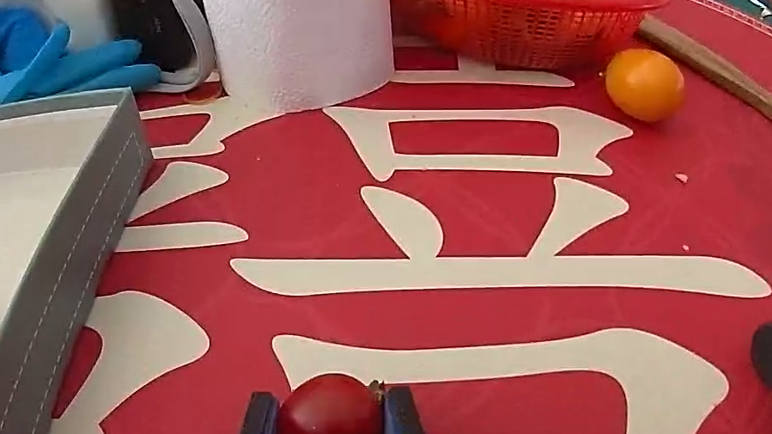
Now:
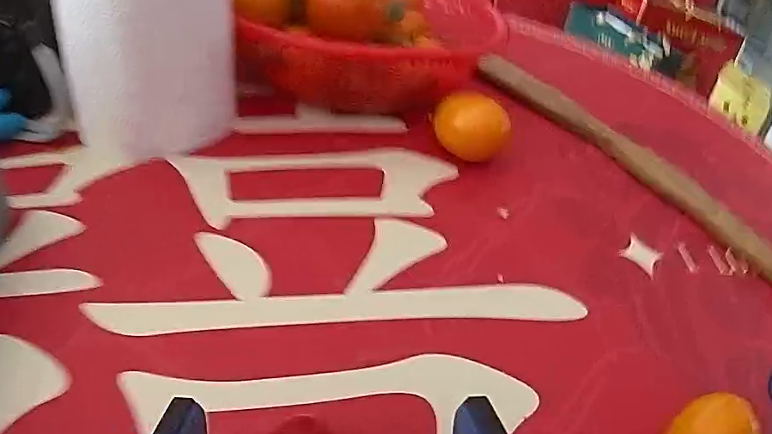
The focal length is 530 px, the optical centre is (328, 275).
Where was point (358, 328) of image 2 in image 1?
[541, 295]
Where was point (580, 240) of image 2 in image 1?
[758, 211]
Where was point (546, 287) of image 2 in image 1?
[730, 260]
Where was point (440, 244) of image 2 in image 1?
[622, 207]
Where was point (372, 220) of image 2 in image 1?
[549, 178]
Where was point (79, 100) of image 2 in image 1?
[222, 48]
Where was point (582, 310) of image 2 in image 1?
[766, 288]
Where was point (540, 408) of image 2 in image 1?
[730, 395]
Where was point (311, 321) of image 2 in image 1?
[491, 285]
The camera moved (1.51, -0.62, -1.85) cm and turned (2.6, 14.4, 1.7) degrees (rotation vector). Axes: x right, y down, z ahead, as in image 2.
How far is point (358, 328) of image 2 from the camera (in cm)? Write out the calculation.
In image 1: (541, 295)
Lens distortion: too large to triangulate
Estimated depth ≈ 17.8 cm
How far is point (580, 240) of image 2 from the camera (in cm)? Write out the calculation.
In image 1: (758, 211)
Lens distortion: too large to triangulate
Estimated depth ≈ 22.1 cm
